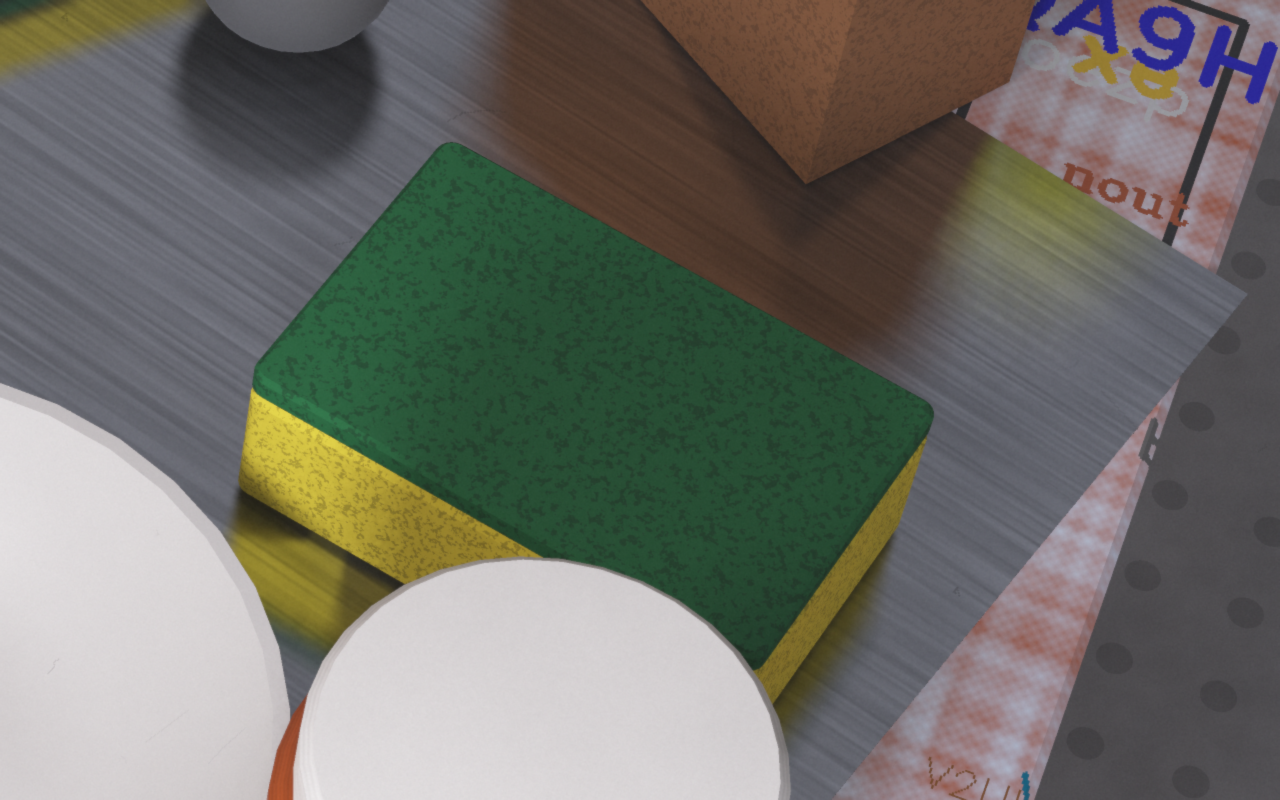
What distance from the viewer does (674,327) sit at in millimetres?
948

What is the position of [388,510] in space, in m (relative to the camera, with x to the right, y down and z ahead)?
(-0.046, 0.020, 0.934)

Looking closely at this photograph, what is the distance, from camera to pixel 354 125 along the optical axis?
1.015 meters

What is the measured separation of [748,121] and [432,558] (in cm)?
14.1

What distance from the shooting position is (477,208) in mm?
958

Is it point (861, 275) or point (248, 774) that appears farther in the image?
point (861, 275)

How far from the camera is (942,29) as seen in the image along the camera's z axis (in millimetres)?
1010

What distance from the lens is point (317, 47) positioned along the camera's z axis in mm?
1009

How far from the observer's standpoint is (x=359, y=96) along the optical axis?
3.345 feet

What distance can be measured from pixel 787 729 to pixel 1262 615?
3.507ft

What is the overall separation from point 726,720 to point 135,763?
145 millimetres

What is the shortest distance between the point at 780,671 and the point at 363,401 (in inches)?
3.59

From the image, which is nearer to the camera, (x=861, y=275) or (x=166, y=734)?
(x=166, y=734)

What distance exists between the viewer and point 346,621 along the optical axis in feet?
3.095

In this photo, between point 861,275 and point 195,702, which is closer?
point 195,702

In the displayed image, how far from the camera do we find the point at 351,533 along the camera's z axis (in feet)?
3.102

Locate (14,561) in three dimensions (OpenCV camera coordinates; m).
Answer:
(-0.114, 0.029, 0.926)
